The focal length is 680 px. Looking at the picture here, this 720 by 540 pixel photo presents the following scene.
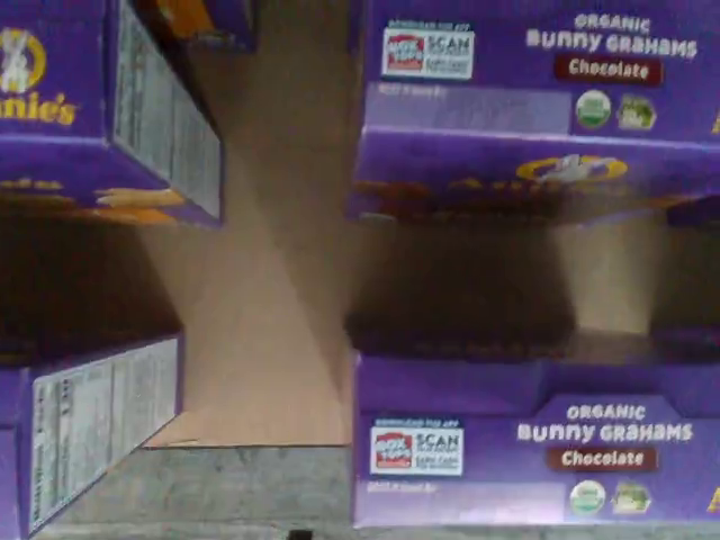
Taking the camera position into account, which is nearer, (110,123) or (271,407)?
(110,123)

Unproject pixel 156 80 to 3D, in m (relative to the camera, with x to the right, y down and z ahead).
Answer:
(-0.073, -0.069, 0.233)

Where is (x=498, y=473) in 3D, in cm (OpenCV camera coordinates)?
(3.5, 5.1, 18.3)

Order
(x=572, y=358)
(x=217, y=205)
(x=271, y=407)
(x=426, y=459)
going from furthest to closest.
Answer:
(x=271, y=407) > (x=217, y=205) > (x=572, y=358) > (x=426, y=459)

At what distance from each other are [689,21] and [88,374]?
214 millimetres

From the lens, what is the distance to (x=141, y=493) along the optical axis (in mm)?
444

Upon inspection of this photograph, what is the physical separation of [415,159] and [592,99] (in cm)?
5.5

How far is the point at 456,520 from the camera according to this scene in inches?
7.28

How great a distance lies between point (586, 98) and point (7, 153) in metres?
0.168

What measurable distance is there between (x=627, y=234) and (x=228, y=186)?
23.2cm

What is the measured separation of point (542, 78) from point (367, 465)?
0.117 m

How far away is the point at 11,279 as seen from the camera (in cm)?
37.2

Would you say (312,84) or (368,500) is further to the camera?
(312,84)

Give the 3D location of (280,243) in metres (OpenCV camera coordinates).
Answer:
(-0.051, -0.022, 0.384)

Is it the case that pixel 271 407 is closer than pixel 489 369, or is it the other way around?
pixel 489 369

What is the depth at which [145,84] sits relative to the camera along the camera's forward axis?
22.0 centimetres

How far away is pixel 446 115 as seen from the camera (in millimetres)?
190

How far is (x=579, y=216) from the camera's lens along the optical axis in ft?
1.058

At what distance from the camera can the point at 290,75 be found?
383mm

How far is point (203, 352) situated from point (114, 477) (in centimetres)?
12.9

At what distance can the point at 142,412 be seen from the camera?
0.295 metres

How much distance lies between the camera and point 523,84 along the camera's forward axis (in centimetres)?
19.1

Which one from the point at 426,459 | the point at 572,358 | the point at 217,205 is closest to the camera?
the point at 426,459
